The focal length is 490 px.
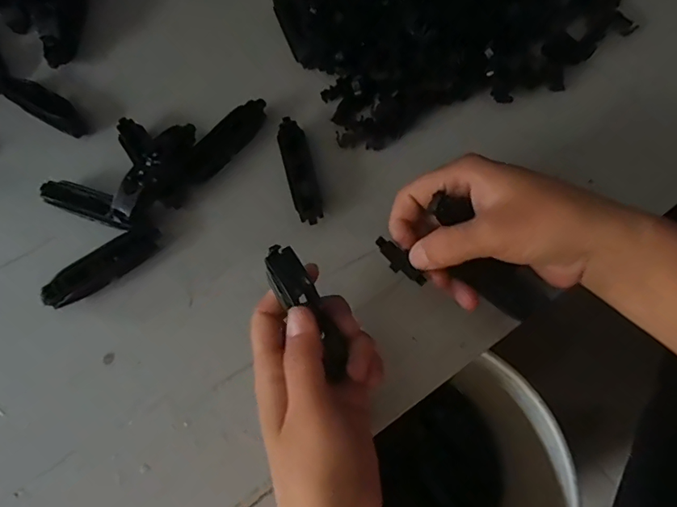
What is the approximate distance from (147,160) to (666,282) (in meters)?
0.312

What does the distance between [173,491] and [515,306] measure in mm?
226

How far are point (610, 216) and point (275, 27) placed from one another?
29.2 centimetres

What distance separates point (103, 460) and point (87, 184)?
0.591 feet

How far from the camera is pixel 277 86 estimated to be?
377 millimetres

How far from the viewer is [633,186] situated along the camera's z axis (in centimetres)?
34.3

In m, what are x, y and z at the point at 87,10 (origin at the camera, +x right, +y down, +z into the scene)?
(-0.209, -0.203, 0.409)

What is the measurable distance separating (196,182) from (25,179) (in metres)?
0.128

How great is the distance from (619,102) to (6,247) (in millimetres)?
451

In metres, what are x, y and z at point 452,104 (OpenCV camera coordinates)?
(0.084, -0.110, 0.363)

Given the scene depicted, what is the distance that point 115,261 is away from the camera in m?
0.328

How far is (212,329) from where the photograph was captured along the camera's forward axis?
1.059ft

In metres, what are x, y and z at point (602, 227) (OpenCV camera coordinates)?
(0.127, -0.013, 0.237)

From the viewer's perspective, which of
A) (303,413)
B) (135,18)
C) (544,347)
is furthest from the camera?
(544,347)

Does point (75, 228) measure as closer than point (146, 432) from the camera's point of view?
No

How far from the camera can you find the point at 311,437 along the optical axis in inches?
8.76

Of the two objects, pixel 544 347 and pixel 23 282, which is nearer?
pixel 23 282

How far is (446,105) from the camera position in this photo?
0.363 meters

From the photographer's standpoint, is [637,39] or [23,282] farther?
[637,39]

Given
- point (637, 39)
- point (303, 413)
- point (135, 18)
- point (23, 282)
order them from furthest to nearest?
point (135, 18)
point (637, 39)
point (23, 282)
point (303, 413)

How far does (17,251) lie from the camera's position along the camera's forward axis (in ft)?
1.113

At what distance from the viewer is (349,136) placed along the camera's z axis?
36.2 cm

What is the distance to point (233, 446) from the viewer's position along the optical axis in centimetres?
29.9
